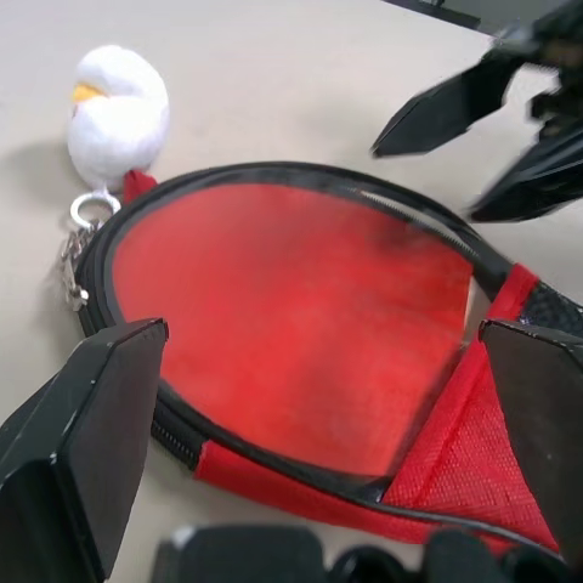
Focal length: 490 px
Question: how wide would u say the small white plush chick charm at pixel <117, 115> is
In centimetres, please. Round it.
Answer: 4 cm

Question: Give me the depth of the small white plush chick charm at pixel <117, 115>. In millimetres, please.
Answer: 204 mm

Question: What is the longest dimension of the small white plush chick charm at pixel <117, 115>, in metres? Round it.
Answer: 0.06 m

